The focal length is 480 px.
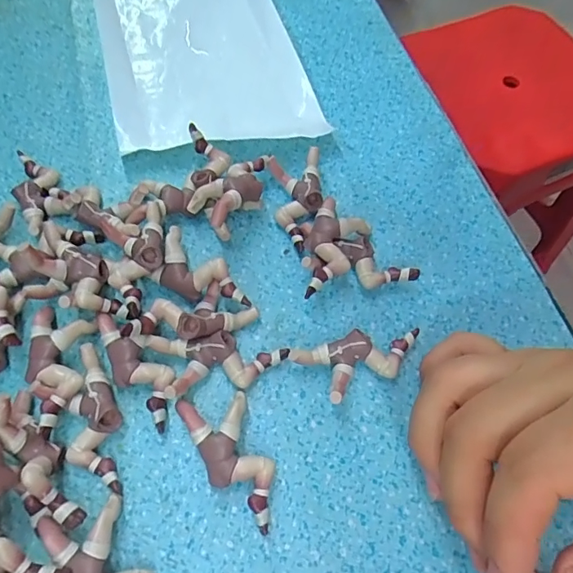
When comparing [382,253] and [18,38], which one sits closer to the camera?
[382,253]

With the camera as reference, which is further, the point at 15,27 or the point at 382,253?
the point at 15,27

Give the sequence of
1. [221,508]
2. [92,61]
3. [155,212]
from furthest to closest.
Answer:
[92,61] > [155,212] > [221,508]

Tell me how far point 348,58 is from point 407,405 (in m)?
0.227

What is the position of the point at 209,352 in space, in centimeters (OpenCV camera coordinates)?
(-3.3, 2.8, 21.0)

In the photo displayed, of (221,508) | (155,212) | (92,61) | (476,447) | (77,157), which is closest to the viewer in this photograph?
(476,447)

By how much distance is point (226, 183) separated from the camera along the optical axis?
23.5 cm

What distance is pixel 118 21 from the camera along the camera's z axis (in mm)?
323

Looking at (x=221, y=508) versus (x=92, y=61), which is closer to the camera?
(x=221, y=508)

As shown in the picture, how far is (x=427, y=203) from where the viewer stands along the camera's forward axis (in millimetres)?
259

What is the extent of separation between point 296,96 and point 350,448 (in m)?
0.206

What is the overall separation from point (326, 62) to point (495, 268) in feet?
0.563

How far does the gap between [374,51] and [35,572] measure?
330mm

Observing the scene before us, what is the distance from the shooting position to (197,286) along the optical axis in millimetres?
221

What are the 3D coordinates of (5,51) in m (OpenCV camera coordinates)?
(-0.179, -0.149, 0.308)

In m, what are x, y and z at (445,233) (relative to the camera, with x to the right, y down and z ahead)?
(0.083, -0.028, 0.253)

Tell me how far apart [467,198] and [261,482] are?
0.601 ft

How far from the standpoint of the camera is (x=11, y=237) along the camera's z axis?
24.4 centimetres

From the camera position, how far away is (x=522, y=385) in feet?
0.541

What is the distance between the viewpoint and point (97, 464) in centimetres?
19.0

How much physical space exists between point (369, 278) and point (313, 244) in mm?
31

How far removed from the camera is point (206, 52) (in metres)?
0.317

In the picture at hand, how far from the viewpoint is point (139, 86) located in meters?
0.297
